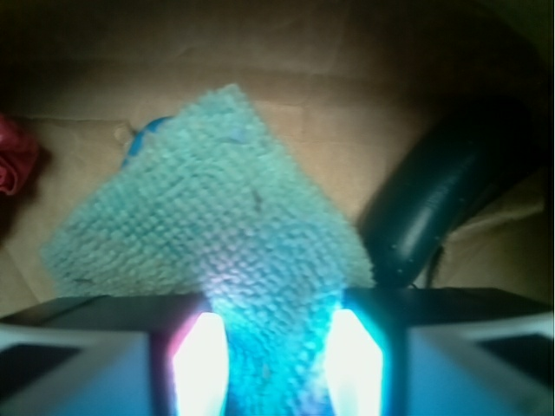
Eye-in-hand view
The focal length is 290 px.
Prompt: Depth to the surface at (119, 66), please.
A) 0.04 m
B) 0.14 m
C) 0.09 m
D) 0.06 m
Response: C)

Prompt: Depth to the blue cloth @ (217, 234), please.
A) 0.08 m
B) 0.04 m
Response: A)

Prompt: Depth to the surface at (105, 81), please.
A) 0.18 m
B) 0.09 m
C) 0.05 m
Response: B)

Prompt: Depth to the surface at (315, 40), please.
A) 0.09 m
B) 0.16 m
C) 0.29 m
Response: A)

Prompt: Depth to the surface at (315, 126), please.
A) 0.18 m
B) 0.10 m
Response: B)

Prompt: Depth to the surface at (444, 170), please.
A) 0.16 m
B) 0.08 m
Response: B)

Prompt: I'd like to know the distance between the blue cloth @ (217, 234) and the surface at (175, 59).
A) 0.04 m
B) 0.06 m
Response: B)

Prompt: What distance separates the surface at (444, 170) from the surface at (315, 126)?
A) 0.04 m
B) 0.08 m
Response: A)

